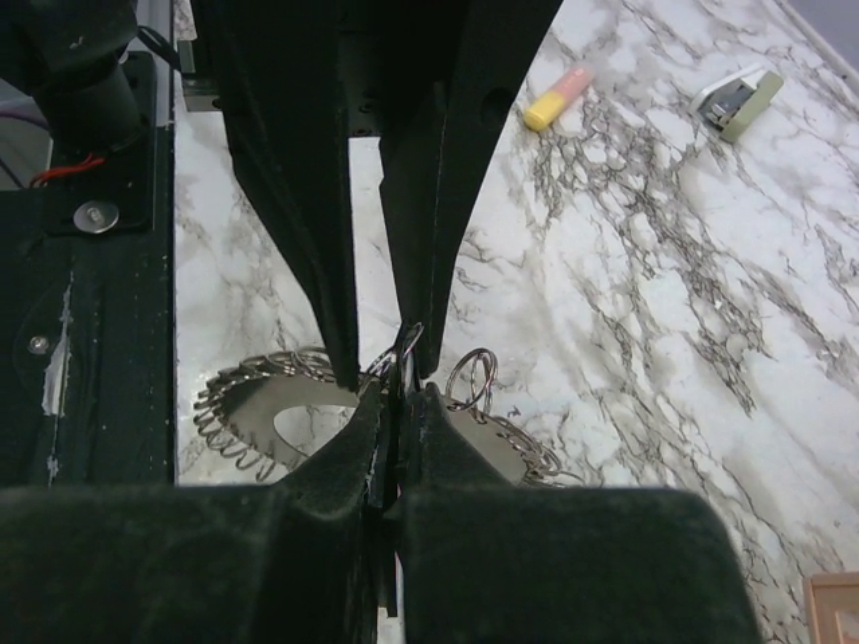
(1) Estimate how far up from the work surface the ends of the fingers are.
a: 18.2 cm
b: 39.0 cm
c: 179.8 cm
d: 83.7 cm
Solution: a
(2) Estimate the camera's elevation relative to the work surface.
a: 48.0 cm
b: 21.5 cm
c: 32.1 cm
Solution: c
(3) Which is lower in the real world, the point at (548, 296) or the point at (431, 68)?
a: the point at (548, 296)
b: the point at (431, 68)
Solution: a
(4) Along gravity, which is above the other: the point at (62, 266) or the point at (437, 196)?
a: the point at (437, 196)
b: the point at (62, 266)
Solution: a
